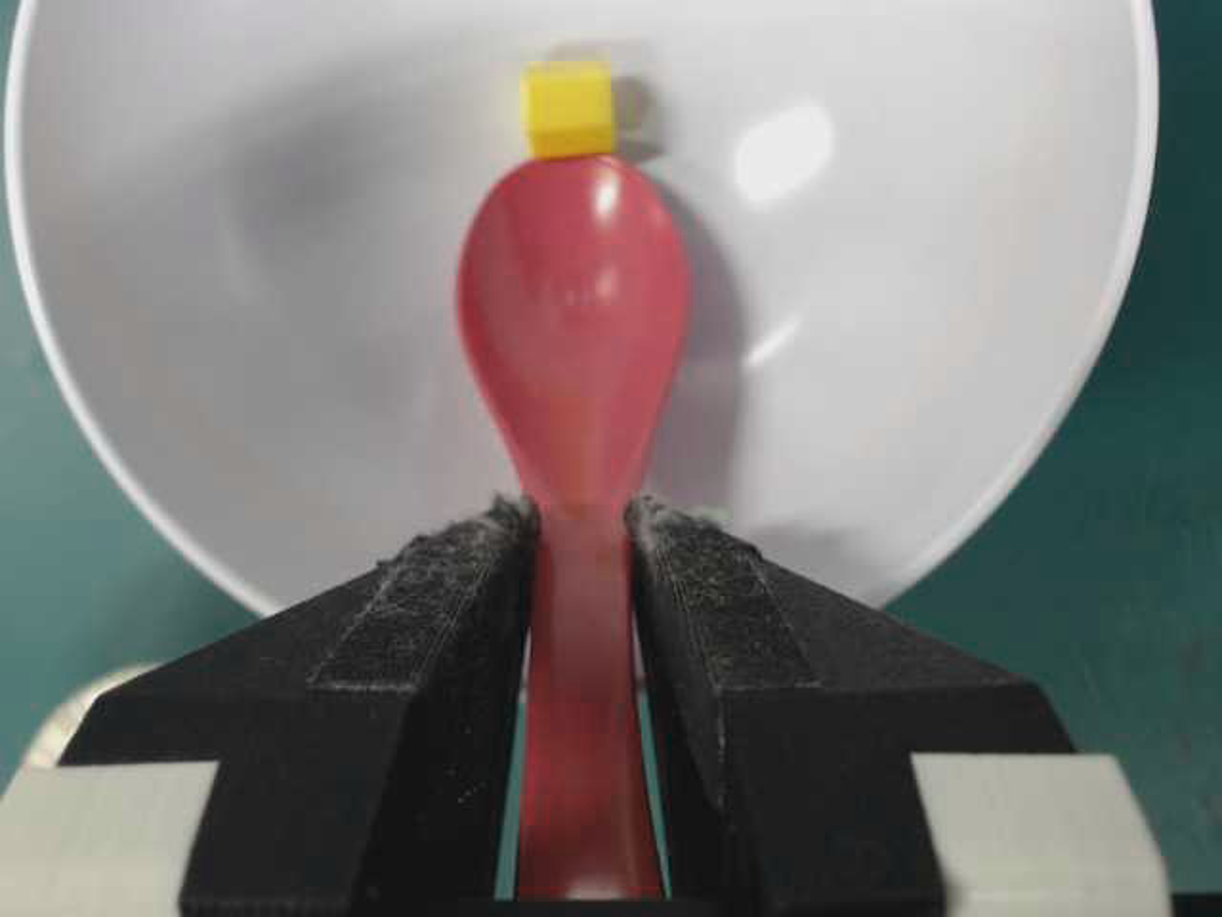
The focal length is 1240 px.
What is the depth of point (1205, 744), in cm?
22.3
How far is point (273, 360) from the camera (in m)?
0.202
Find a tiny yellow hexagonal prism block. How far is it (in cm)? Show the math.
Location: (569, 107)
Endpoints: (565, 62), (572, 158)
Span in the image = sqrt((572 - 565)^2 + (158 - 62)^2) = 96 px
Actual span: about 1.6 cm
Depth = focal length * actual span / span in the image = 1240 * 1.6 / 96 = 20.7 cm
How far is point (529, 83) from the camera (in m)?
0.211
